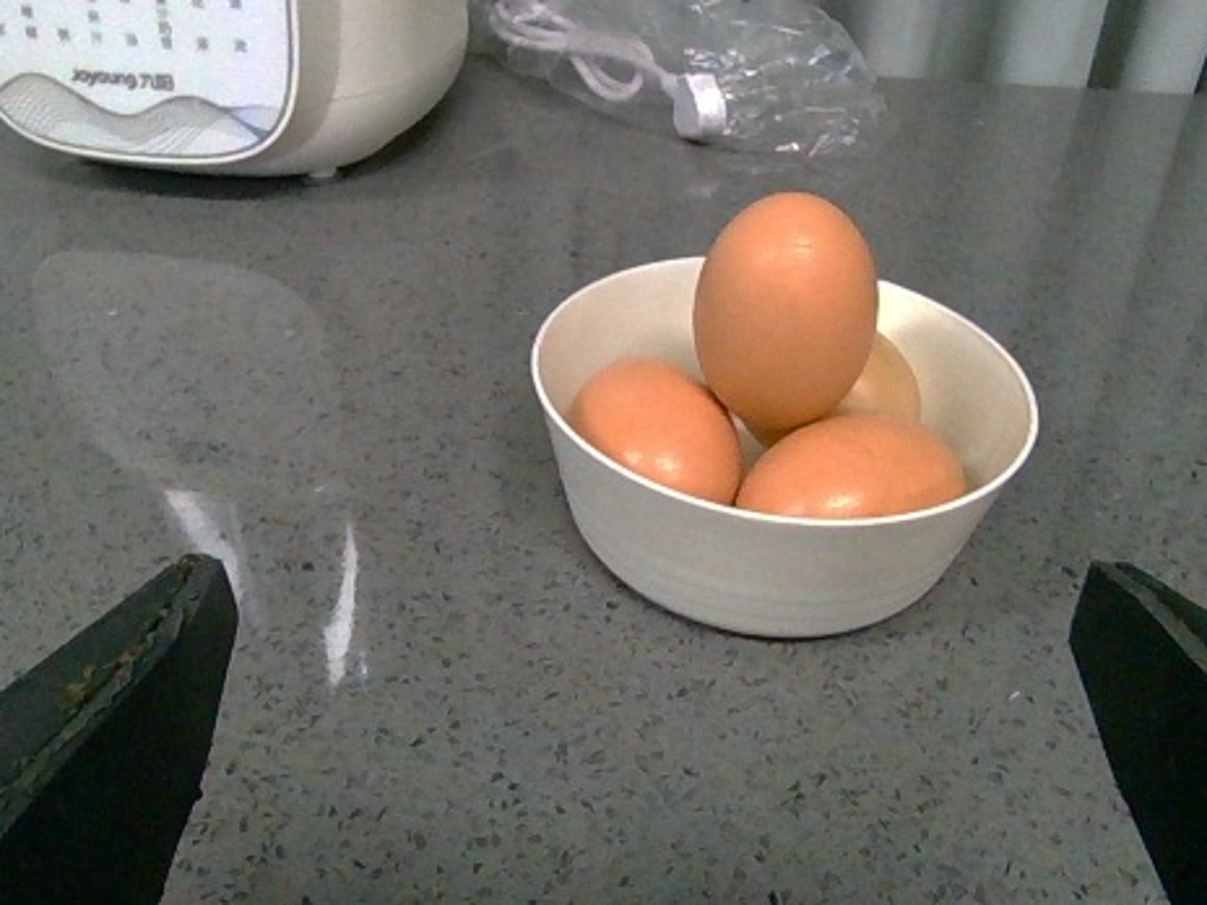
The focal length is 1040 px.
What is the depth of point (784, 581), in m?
0.215
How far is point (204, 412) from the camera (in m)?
0.315
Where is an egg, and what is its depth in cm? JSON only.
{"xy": [643, 414], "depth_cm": 24.4}
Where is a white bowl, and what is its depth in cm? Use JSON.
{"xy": [737, 570], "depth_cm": 21.7}
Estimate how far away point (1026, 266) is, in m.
0.419
